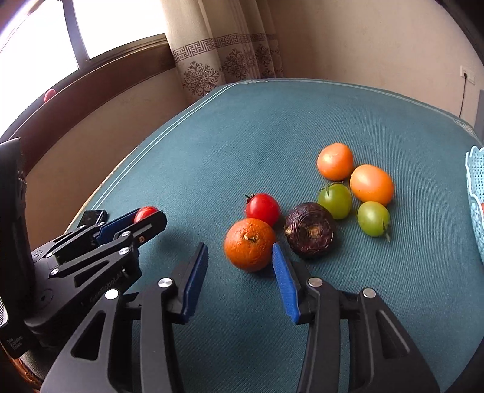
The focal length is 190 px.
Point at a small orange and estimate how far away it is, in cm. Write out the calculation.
Position in the image: (251, 238)
Edges: (242, 269), (256, 218)
Size in the image = √((256 - 242)² + (269 - 218)²) = 53 px
Physical size ≈ 3.8 cm
Distance = focal length × physical size / size in the image = 190 × 3.8 / 53 = 13.6 cm
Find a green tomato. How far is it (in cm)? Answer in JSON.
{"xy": [335, 197], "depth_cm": 13.7}
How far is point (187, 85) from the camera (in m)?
0.576
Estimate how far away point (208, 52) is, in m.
0.490
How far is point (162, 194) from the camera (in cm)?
22.6
